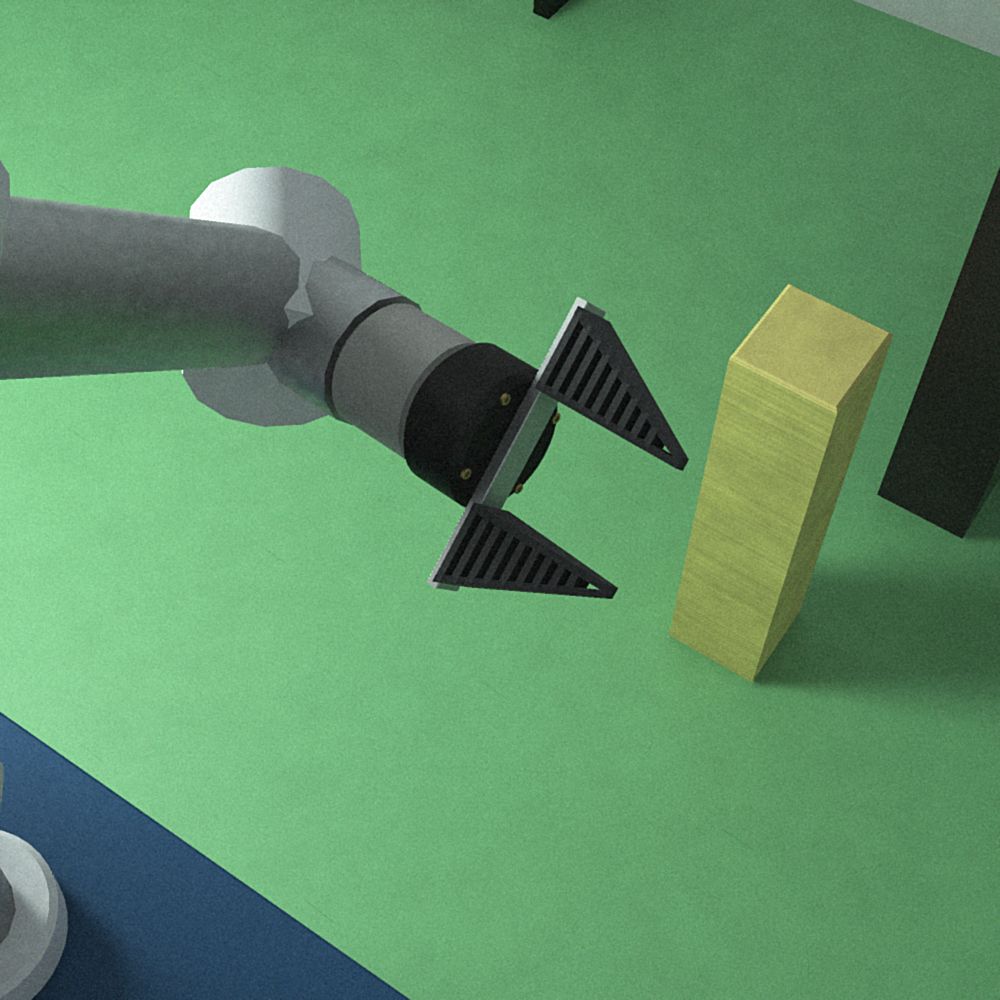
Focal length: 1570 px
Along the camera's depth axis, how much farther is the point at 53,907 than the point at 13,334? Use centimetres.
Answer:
That's about 36.9 cm.
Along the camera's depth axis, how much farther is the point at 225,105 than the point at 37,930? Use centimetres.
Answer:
That's about 158.0 cm.
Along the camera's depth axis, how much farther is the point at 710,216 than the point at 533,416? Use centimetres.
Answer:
That's about 167.9 cm.
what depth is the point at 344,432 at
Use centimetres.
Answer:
Roughly 206.6 cm from the viewpoint.
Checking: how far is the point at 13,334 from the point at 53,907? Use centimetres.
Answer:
Approximately 47.1 cm.
